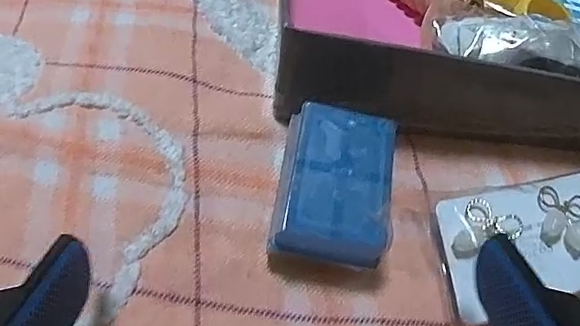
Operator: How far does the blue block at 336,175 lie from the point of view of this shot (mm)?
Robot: 136
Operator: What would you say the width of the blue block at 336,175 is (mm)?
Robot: 30
